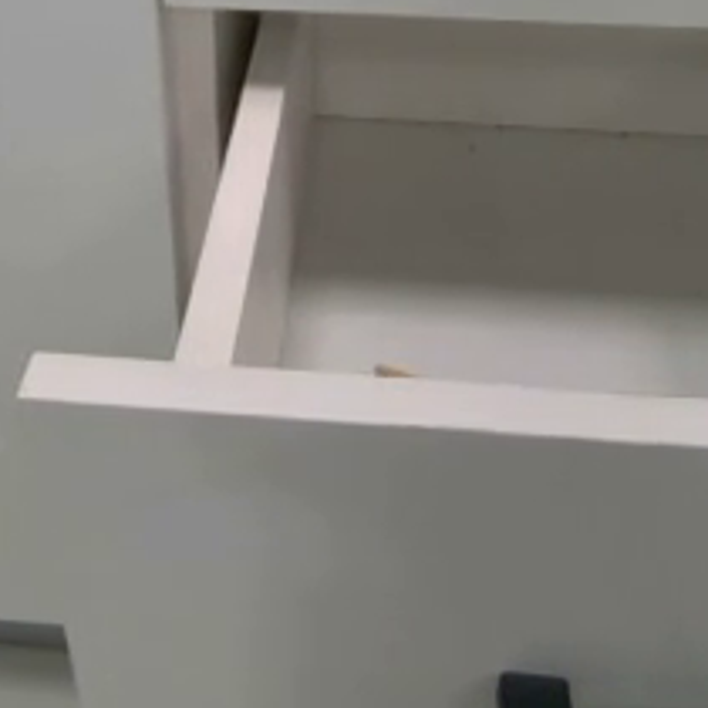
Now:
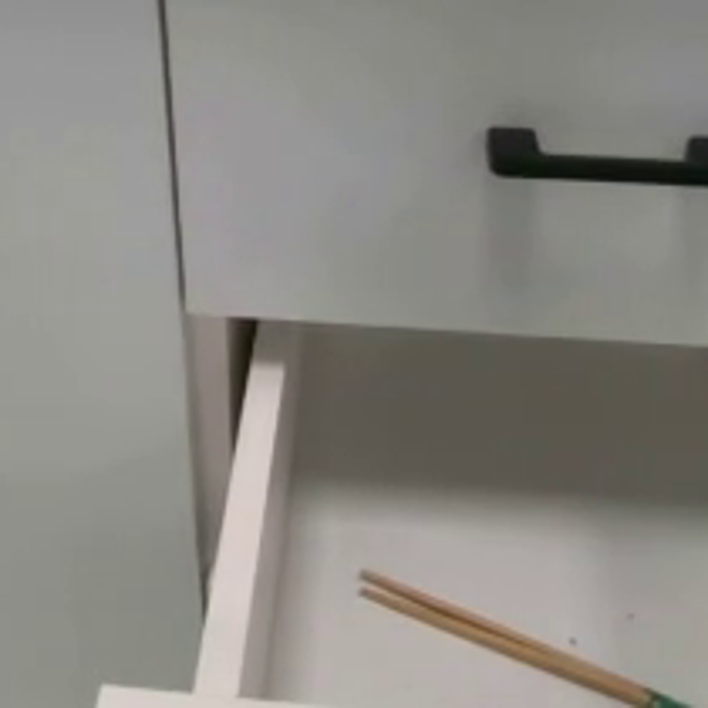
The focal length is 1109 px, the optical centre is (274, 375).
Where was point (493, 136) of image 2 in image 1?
out of view
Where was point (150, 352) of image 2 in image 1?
[118, 60]
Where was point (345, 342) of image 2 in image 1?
[354, 146]
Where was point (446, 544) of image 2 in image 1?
[478, 341]
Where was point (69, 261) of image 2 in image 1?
out of view
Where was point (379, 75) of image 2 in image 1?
out of view
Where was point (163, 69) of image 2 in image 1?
out of view
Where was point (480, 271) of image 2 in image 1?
out of view
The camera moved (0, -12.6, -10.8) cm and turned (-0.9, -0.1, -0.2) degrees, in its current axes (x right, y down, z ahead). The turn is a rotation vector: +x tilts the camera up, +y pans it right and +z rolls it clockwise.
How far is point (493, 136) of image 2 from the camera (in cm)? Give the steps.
In image 1: out of view, so can't triangulate
Estimated depth ≈ 46.1 cm
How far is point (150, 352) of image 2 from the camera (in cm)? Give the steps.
In image 1: (118, 60)
Lens distortion: small
Corrected for the turn = (118, 60) rotated by (0.9, 0.1, 0.2) degrees = (120, 41)
Shift in y = 41 − 352 = -311 px
Pixels from centre = 41 − 375 = -334 px
Depth = (focal length × move down − pixels from centre × move ahead) / shift = (1109 × (-12.6) − (-334) × (-10.8)) / (-311) = (-13973.4 − 3607.2) / (-311) = -17580.6 / (-311) = 56.5 cm
